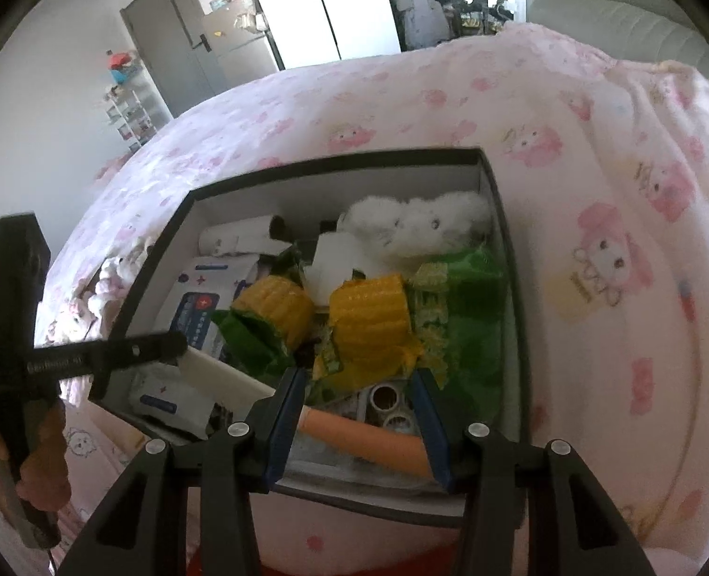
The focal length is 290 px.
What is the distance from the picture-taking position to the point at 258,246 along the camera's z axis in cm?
26.6

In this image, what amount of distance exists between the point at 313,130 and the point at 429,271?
0.423 metres

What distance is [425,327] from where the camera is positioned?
0.166 m

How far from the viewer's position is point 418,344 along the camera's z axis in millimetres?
151

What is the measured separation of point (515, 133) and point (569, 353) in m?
0.243

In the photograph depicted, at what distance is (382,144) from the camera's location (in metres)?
0.398

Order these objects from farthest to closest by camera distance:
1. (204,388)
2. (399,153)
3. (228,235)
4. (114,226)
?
(114,226) > (228,235) > (399,153) > (204,388)

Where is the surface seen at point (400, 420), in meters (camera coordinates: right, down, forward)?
(0.026, 0.075, 0.151)

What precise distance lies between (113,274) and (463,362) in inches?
19.64

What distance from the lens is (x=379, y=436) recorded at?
0.124 metres

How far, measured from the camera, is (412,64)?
647 mm

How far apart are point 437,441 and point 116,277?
19.68 inches

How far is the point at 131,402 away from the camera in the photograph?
0.185 meters

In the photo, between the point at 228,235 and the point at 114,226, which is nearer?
the point at 228,235

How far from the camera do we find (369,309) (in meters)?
0.158

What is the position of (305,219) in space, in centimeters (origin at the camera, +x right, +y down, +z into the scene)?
(-4.9, -6.8, 28.1)

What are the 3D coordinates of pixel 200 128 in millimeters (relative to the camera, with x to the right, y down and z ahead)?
(-518, -543, 772)

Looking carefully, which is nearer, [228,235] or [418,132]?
[228,235]

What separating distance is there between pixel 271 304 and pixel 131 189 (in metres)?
0.869

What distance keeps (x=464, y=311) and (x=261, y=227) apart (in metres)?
0.203

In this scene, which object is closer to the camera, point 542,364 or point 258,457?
point 258,457

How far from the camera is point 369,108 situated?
49.0cm

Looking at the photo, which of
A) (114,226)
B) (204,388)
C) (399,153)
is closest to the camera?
(204,388)
